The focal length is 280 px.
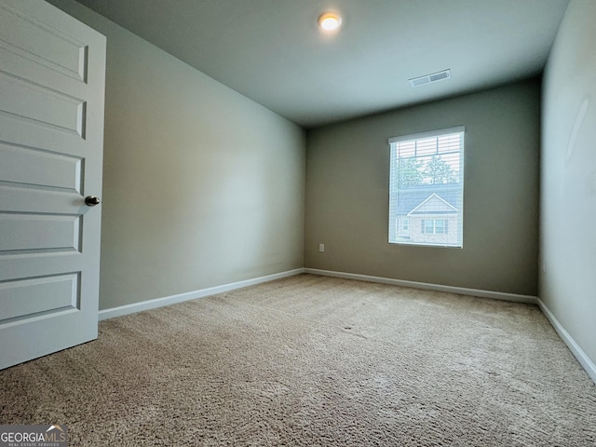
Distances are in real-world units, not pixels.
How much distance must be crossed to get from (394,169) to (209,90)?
8.30ft

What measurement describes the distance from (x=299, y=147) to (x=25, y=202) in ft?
11.6

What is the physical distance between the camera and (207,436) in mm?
1036

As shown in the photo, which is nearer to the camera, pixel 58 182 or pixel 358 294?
pixel 58 182

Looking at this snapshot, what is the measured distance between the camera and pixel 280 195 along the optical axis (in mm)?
4168

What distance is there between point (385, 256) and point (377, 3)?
2.84m

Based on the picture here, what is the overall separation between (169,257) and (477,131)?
3672 mm

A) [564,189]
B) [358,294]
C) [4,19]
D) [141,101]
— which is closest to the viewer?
[4,19]

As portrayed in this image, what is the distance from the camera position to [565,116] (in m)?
2.05

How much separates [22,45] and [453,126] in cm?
391

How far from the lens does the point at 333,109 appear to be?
3.89 meters

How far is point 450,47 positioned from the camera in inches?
98.4

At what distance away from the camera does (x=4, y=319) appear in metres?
1.51

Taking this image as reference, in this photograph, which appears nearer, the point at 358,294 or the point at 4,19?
the point at 4,19

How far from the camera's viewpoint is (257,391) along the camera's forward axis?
1.33 meters

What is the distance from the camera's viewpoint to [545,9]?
81.1 inches

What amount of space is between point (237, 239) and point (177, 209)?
2.85 feet

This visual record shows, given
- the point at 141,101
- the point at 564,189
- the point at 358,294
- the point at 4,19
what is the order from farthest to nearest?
the point at 358,294 > the point at 141,101 > the point at 564,189 > the point at 4,19

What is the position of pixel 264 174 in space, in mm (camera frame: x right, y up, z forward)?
(-465, 669, 3852)

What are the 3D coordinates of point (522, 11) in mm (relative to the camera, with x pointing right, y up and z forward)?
(1666, 1569, 2084)

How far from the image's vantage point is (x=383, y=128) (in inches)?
156

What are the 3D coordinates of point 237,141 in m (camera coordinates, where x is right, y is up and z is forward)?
(-0.74, 1.01, 3.45)

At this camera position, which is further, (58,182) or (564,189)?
(564,189)
